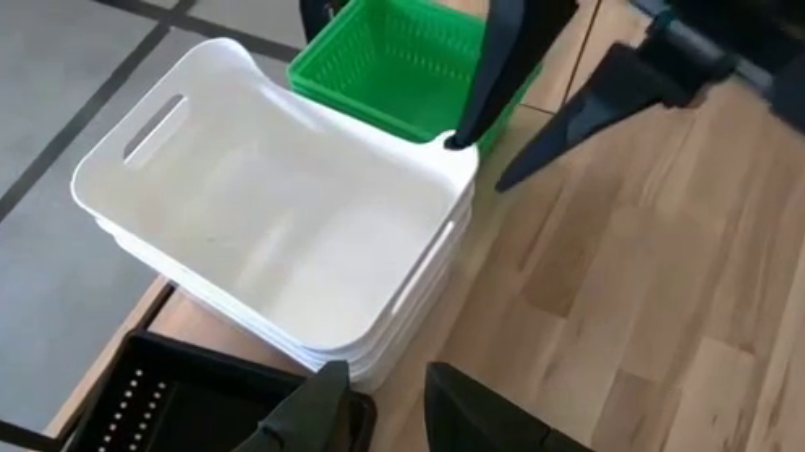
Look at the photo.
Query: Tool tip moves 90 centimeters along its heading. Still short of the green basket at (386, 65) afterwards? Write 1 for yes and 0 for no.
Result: 0
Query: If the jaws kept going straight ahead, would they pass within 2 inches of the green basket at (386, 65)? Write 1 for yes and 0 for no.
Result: 0
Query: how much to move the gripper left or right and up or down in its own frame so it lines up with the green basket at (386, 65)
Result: 2.3 centimeters to the right, then 9.2 centimeters up
